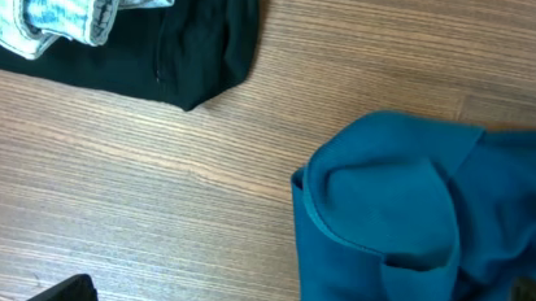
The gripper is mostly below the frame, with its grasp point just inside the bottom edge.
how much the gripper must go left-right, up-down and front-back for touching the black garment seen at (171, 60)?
3.0 inches left, 0.4 inches up, 6.7 inches forward
